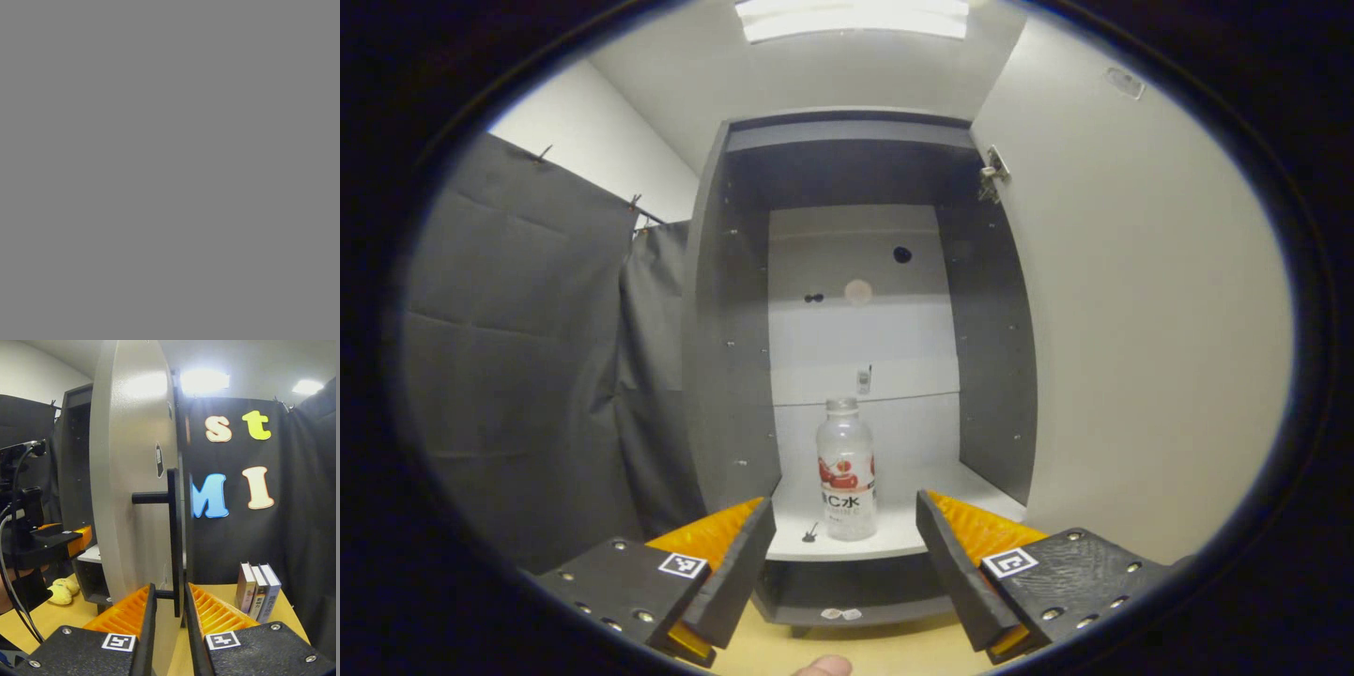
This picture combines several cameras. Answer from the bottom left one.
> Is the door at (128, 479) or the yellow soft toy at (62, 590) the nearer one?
The door
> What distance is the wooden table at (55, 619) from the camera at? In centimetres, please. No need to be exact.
46 cm
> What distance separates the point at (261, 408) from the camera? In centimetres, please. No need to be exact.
101 cm
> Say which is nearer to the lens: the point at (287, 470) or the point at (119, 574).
The point at (119, 574)
